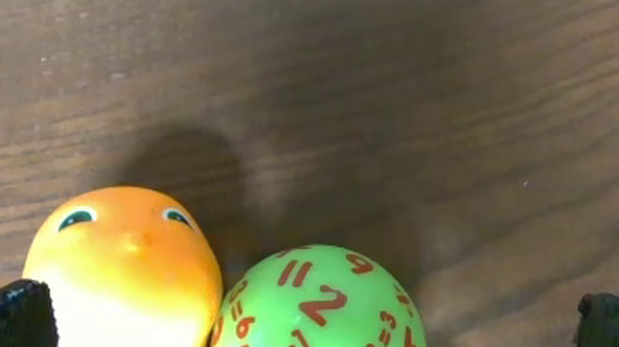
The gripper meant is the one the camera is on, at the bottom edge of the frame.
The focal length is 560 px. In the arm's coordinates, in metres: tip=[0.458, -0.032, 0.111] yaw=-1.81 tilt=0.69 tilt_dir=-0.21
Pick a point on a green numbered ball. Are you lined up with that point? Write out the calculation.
Green numbered ball: pixel (318, 346)
Where the gripper would land if lowered vertically: (316, 313)
Offset right in the image ≈ 0.001 m
Offset up in the image ≈ -0.008 m
Image right, in the arm's axes = (cos(yaw), sin(yaw)) = (cos(-1.81), sin(-1.81)) = (-0.237, -0.972)
Image up, in the arm's axes = (-sin(yaw), cos(yaw)) = (0.972, -0.237)
Move = offset right * image right + offset up * image up = 0.001 * (-0.237, -0.972) + (-0.008) * (0.972, -0.237) = (-0.008, 0.001) m
New position = tip + move = (0.458, -0.032) + (-0.008, 0.001) = (0.450, -0.031) m
Distance to move = sqrt((-0.008)^2 + 0.001^2) = 0.008 m
Lined up (within 0.02 m)? 0.008 < 0.02, so yes
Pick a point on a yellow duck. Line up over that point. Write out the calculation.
Yellow duck: pixel (122, 260)
Where the gripper would land if lowered vertically: (316, 313)
Offset right in the image ≈ -0.053 m
Offset up in the image ≈ 0.014 m
Image right, in the arm's axes = (cos(yaw), sin(yaw)) = (cos(-1.81), sin(-1.81)) = (-0.237, -0.972)
Image up, in the arm's axes = (-sin(yaw), cos(yaw)) = (0.972, -0.237)
Move = offset right * image right + offset up * image up = -0.053 * (-0.237, -0.972) + 0.014 * (0.972, -0.237) = (0.026, 0.048) m
New position = tip + move = (0.458, -0.032) + (0.026, 0.048) = (0.484, 0.016) m
Distance to move = sqrt(0.026^2 + 0.048^2) = 0.055 m
Lined up already (within 0.02 m)? 0.055 >= 0.02, so no
